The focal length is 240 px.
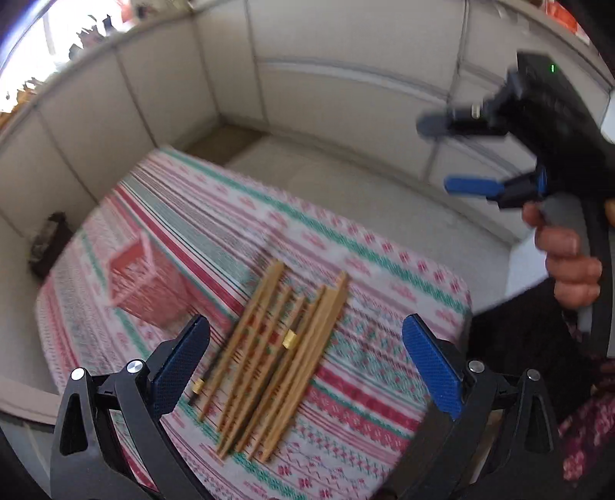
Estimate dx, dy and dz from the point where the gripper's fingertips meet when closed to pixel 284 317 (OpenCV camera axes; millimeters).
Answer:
(-28, 45, 157)

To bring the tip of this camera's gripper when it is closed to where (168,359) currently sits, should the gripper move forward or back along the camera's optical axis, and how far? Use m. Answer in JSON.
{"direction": "back", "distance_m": 0.059}

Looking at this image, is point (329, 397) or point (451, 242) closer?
point (329, 397)

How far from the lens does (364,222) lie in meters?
0.738

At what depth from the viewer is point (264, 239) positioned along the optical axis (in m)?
0.350

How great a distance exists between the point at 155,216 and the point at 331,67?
652mm

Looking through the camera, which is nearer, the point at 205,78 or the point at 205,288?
the point at 205,288

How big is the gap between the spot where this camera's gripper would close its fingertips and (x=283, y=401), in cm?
17.3

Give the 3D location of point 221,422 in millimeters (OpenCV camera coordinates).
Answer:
(-105, 206, 220)

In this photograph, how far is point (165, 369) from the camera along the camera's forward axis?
0.067 meters

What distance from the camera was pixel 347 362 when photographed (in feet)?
0.837

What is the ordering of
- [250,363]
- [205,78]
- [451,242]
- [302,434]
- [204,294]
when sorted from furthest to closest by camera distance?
[205,78]
[451,242]
[204,294]
[250,363]
[302,434]

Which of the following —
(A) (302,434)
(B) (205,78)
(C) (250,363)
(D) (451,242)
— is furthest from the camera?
(B) (205,78)

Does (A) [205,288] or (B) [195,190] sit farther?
(B) [195,190]

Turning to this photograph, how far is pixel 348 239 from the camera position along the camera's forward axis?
0.340m

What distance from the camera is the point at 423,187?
0.747 m

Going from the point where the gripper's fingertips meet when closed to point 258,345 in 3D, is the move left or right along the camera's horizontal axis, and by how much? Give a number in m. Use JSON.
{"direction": "left", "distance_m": 0.060}

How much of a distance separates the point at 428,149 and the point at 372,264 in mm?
523

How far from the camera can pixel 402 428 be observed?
0.205 m

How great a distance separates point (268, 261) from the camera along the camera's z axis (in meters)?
0.331

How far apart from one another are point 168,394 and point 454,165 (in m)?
0.788

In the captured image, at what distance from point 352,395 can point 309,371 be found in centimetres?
5.8

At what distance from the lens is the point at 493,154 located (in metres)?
0.464

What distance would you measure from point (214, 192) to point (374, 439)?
464mm

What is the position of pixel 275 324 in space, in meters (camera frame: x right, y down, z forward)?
(-0.040, 0.089, 0.284)

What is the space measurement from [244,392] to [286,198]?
0.301 m

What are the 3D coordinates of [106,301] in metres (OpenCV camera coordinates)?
(-0.357, 0.086, 0.301)
